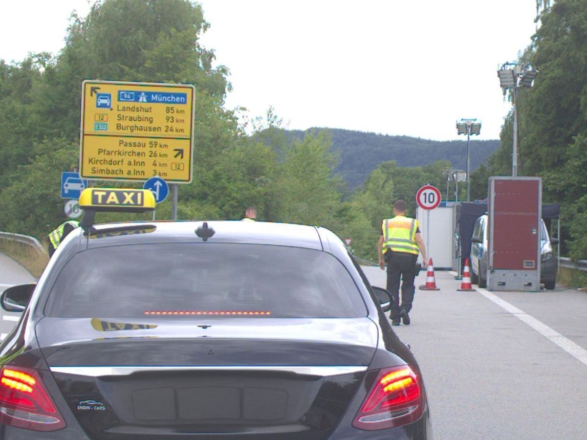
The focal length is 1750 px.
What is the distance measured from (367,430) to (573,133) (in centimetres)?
5494

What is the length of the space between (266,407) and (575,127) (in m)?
55.0

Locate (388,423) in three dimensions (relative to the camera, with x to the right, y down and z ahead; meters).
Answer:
(0.35, 0.74, 6.40)

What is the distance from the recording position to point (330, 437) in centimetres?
627

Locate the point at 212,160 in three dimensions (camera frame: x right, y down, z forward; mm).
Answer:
(-2401, -1746, 51939)

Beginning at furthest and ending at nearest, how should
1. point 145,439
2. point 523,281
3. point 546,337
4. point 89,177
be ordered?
point 89,177 > point 523,281 > point 546,337 > point 145,439

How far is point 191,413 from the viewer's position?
634cm

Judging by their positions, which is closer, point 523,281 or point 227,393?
point 227,393

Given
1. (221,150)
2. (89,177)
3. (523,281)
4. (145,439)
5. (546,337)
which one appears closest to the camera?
(145,439)

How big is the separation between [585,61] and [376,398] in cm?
5493

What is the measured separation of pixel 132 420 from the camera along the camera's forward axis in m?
6.25

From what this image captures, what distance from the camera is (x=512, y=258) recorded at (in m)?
41.3

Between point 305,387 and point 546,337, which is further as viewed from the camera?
point 546,337

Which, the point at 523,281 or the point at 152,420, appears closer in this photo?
the point at 152,420

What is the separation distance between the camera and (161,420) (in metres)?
6.40

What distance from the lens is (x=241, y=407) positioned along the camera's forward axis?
6328mm

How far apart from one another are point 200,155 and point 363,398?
150ft

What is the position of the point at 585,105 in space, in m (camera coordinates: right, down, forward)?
(10.01, -3.91, 60.08)

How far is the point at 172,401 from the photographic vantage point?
6420 mm

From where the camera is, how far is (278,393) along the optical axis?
6.39 metres

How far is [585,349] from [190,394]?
1503 cm

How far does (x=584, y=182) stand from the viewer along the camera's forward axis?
58443 millimetres

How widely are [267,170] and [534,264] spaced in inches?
934
